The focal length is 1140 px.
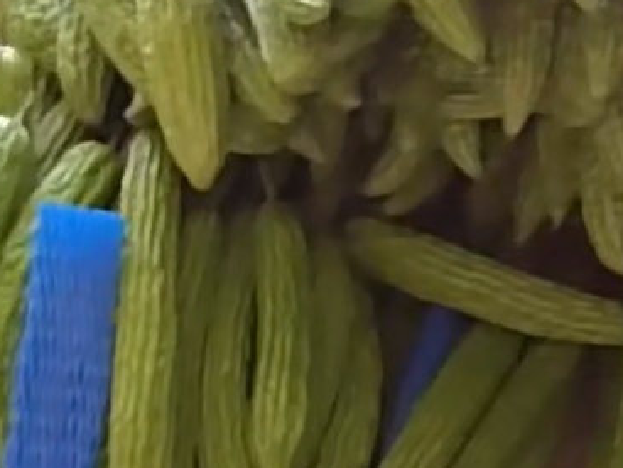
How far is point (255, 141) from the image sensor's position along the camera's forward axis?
2.443 feet

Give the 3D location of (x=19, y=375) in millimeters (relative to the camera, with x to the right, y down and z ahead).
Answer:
(-175, 85, 669)

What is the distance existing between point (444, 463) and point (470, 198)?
0.846 ft

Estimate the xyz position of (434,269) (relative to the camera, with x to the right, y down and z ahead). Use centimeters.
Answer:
(8.6, 2.5, 80.9)

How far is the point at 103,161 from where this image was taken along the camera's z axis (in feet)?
2.491

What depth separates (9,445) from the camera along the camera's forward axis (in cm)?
66.1

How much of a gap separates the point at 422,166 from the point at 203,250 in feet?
0.606

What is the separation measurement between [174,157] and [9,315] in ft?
0.462

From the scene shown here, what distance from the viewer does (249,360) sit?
0.737 m

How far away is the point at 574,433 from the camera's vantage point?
821 mm

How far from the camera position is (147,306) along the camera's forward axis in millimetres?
686

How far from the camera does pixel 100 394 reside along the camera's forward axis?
2.213 ft

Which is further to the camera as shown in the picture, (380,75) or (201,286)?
(380,75)

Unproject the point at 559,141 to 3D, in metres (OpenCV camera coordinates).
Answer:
(0.167, -0.062, 0.787)

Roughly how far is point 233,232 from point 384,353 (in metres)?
0.152

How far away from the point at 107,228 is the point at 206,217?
81 mm

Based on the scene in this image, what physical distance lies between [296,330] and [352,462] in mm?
101

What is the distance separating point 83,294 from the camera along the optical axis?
0.688 metres

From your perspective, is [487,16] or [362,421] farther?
[362,421]

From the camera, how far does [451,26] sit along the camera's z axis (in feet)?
2.105
